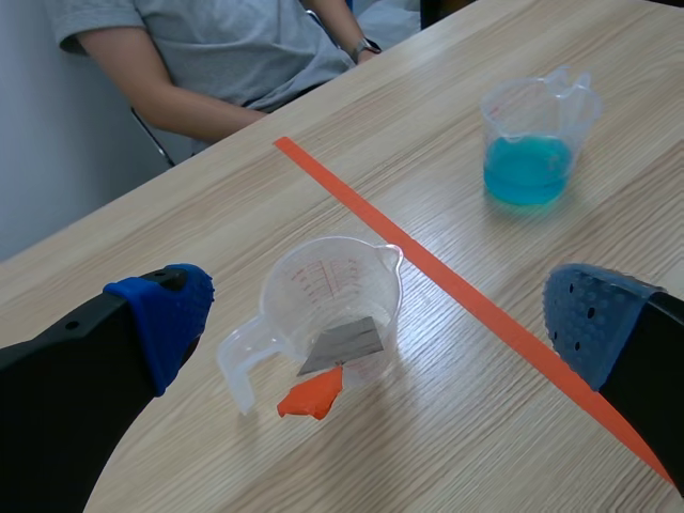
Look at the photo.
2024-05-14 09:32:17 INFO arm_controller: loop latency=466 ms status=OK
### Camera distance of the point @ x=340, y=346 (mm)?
Somewhere near 262 mm.

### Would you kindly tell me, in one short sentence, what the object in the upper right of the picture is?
It is a clear measuring jug holding some blue liquid.

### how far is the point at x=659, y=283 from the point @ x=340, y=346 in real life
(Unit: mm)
They're about 262 mm apart.

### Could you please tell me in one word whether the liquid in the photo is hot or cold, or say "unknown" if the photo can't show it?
Unknown

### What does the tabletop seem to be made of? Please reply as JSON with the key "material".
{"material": "wood or wood-effect laminate"}

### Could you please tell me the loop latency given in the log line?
It is 466 ms.

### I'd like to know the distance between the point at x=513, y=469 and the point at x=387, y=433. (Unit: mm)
The distance is about 84 mm.

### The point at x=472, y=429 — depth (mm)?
It's about 286 mm away.

